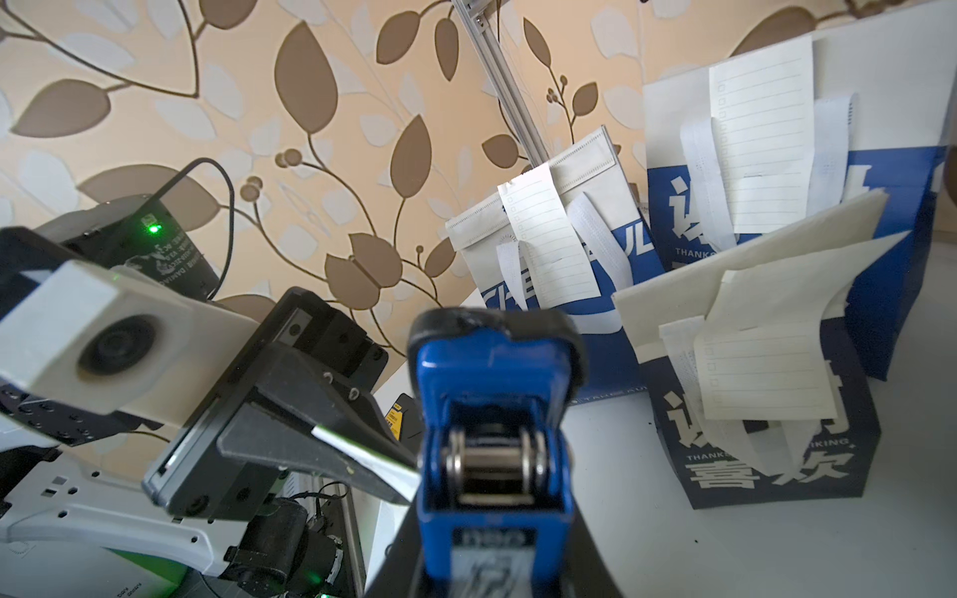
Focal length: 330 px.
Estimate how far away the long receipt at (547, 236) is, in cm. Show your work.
Real span: about 13.4 cm
Edge pixels: (525, 173), (570, 301)
Span in pixels = sqrt((570 - 525)^2 + (301 - 173)^2) = 136 px
Distance from the camera = focal length * real span / span in pixels = 330 * 13.4 / 136 = 32.5 cm
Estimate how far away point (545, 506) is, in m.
0.061
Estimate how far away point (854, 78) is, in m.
0.230
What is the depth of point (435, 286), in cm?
81.1
